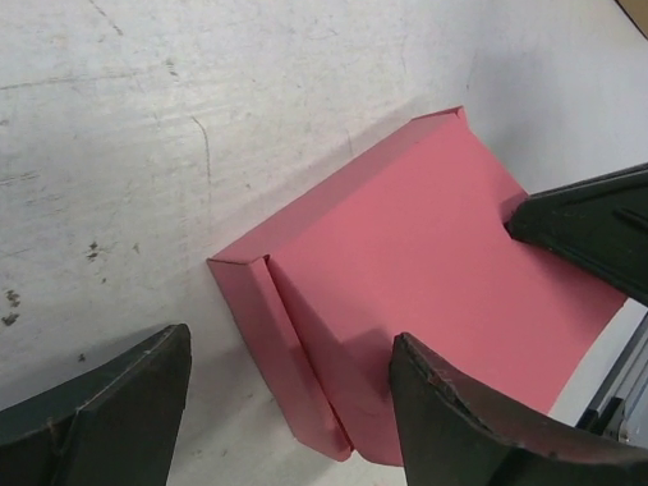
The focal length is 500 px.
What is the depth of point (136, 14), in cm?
13.6
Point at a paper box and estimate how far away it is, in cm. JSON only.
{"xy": [396, 246], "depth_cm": 17.0}
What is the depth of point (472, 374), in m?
0.166
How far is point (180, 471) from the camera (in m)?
0.156
